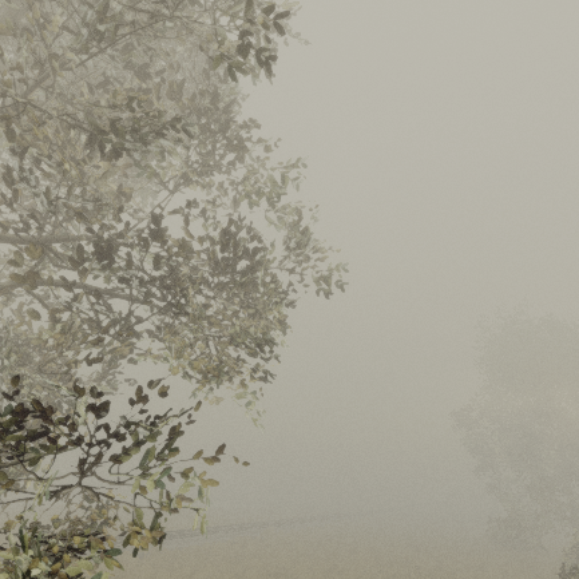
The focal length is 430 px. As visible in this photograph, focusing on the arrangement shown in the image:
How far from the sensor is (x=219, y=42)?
4596 millimetres

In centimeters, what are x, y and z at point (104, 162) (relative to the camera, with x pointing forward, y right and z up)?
(735, -317, 223)

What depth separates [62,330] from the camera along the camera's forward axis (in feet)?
25.7

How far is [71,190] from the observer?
5.88m

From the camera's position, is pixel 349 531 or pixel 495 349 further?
pixel 349 531

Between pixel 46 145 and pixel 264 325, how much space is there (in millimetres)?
5024

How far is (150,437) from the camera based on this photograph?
5.64m

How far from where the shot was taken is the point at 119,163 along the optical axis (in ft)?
38.2

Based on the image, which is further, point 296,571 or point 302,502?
point 302,502

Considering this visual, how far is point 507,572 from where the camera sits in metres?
26.5

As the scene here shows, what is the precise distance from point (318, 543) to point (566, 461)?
769 inches

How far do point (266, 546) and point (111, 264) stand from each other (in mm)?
29885

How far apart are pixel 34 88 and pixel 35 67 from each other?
93 cm

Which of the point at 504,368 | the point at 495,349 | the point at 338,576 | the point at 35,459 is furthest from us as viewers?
the point at 495,349

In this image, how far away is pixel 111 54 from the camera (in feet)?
21.8

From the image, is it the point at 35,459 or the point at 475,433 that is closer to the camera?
the point at 35,459

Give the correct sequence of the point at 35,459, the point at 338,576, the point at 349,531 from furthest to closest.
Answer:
the point at 349,531
the point at 338,576
the point at 35,459

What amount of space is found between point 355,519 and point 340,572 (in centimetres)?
3289

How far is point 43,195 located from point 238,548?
2972 centimetres

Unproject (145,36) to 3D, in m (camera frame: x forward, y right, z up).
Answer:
(6.51, -2.25, 3.98)
